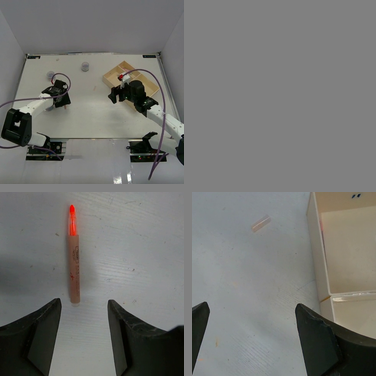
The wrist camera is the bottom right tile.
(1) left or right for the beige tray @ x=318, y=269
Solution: right
